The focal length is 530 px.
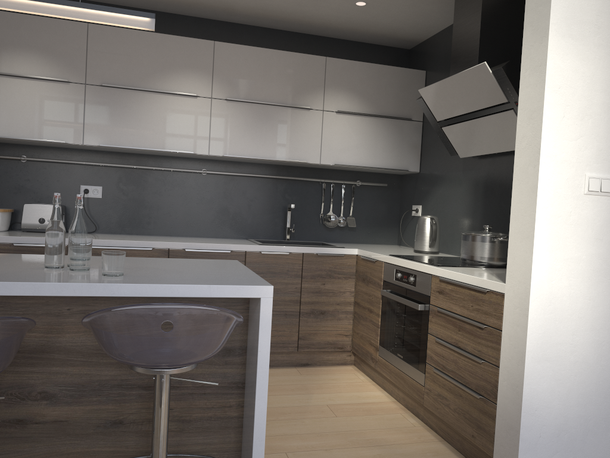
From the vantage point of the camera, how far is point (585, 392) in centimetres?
213

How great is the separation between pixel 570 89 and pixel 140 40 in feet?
8.92

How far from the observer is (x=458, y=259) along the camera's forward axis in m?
3.23

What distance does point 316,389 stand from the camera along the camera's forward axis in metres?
3.27

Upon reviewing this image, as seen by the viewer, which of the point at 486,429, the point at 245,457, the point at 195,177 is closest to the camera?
the point at 245,457

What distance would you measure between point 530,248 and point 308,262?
1.84m

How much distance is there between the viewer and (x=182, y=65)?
364 cm

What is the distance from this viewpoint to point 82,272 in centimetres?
181

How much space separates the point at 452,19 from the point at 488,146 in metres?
1.14

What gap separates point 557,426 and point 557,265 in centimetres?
64

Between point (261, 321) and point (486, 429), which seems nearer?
point (261, 321)

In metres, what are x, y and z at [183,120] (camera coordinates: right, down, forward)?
(-0.84, -0.75, 3.66)

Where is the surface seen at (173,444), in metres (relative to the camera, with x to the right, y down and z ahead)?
(-0.47, 0.77, 1.89)

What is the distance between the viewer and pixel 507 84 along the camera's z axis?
2.68 metres

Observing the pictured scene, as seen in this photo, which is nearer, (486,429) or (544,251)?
(544,251)

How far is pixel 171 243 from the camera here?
3403 mm

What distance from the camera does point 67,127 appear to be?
346cm

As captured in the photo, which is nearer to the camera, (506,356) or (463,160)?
(506,356)

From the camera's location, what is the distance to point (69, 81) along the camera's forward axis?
3.45m

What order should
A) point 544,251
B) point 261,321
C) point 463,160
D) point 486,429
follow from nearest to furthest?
1. point 261,321
2. point 544,251
3. point 486,429
4. point 463,160

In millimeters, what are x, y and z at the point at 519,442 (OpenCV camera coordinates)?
(832, 830, 2052)

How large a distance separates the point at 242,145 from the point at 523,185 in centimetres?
218

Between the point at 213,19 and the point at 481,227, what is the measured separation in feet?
8.13
